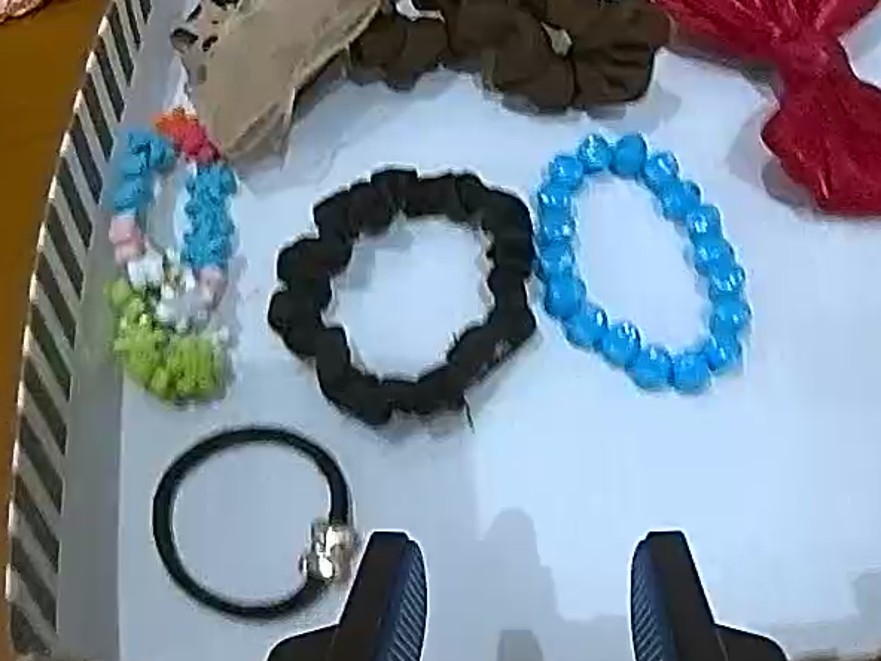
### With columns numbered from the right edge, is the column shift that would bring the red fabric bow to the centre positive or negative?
Positive

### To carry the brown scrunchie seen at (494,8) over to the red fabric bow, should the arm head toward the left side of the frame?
No

